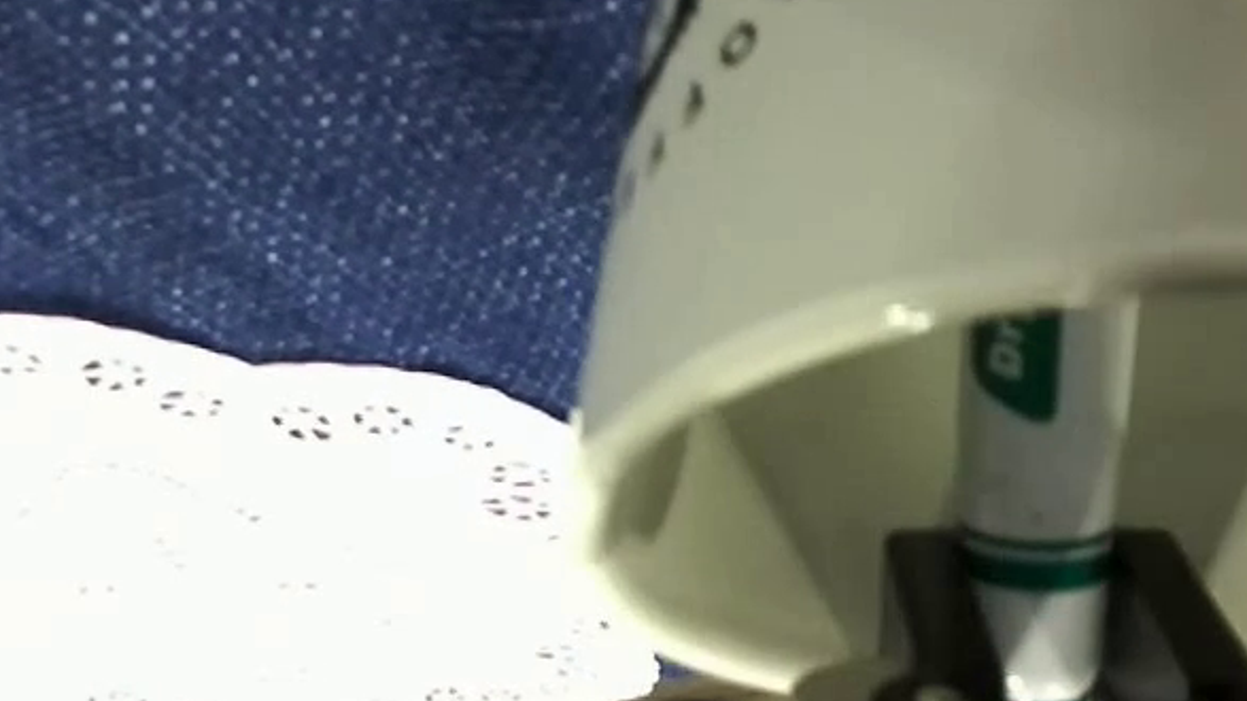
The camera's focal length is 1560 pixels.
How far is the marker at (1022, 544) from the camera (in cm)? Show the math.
Physical size ≈ 1.4 cm
Opposite edges: (964, 538), (1108, 554)
Apparent size = √((1108 − 964)² + (554 − 538)²) = 145 px
Depth = focal length × physical size / apparent size = 1560 × 1.4 / 145 = 15.1 cm
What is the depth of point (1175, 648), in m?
0.14
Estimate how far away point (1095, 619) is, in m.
0.16
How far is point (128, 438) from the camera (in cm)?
29.2
